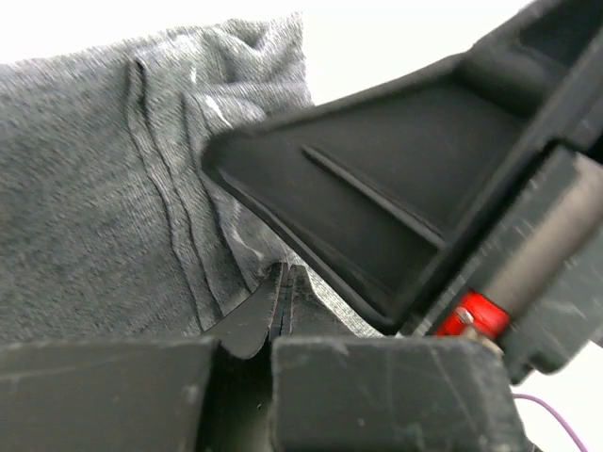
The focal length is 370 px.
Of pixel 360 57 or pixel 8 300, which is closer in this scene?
pixel 8 300

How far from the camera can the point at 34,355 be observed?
34mm

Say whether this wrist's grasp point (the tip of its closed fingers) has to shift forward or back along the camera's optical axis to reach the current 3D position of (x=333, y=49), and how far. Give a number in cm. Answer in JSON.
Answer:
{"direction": "forward", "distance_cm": 3.2}

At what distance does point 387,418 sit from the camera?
0.030 m

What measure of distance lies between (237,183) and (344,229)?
0.122 feet

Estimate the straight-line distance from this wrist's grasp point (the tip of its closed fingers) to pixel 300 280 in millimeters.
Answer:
28

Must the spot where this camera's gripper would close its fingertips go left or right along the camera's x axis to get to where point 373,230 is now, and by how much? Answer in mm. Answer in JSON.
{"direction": "right", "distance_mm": 24}

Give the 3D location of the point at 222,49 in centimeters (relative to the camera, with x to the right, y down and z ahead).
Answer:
(-2.6, -5.9, 11.8)

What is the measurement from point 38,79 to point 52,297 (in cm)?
5.4

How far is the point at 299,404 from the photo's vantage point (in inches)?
1.22

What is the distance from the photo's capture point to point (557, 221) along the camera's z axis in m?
0.063

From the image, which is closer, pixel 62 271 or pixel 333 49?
pixel 62 271

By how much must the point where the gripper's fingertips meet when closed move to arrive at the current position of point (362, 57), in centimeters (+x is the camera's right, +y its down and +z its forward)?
(3.8, -11.3, 5.6)

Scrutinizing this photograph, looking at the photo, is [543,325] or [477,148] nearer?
[543,325]

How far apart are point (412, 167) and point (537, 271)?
0.127 feet

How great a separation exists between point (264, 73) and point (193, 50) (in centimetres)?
2.5

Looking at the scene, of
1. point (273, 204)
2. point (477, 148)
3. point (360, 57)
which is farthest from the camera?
point (360, 57)

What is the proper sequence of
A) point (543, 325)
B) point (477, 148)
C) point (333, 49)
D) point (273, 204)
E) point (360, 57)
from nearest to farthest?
point (543, 325), point (477, 148), point (273, 204), point (333, 49), point (360, 57)

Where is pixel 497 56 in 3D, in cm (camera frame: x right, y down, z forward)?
(3.9, -3.6, 7.4)

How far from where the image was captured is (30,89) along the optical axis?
7.9 cm

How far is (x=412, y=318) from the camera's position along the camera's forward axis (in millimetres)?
85

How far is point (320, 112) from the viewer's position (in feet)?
0.328

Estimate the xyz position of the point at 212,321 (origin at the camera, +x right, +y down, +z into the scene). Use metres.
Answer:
(-0.036, 0.035, 0.143)

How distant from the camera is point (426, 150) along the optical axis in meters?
0.090

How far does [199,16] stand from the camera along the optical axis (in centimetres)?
11.9

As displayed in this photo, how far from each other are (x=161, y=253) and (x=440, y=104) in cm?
9.4

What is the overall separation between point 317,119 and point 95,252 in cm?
7.3
